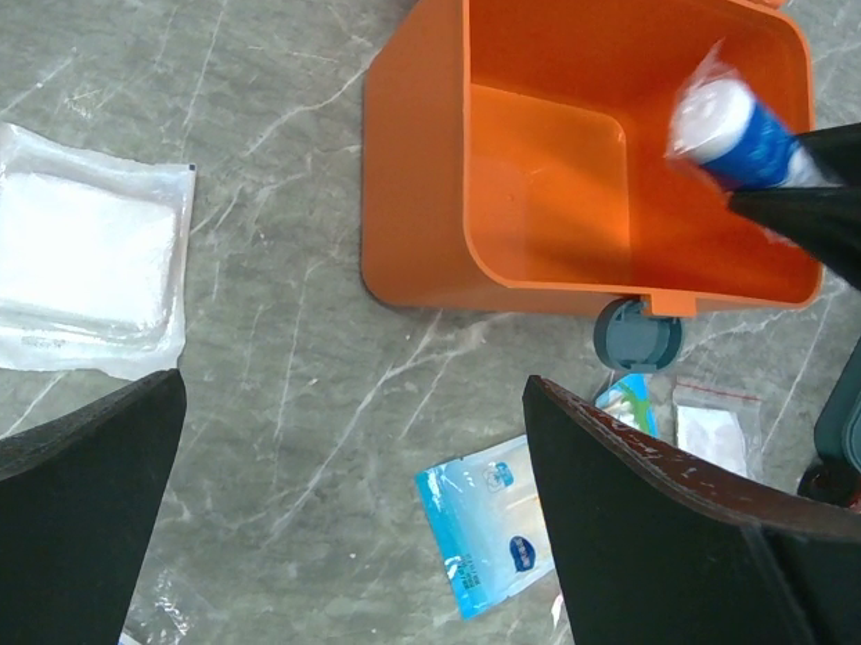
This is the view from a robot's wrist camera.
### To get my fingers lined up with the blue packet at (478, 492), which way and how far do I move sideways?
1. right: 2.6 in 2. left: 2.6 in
1

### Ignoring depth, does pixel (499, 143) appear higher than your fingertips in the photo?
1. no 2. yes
2

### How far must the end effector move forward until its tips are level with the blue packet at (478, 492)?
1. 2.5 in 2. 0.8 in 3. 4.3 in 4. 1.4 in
1

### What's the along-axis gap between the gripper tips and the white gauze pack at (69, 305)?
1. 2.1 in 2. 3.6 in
2

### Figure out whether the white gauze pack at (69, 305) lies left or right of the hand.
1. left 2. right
1

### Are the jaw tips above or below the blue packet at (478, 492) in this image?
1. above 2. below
1

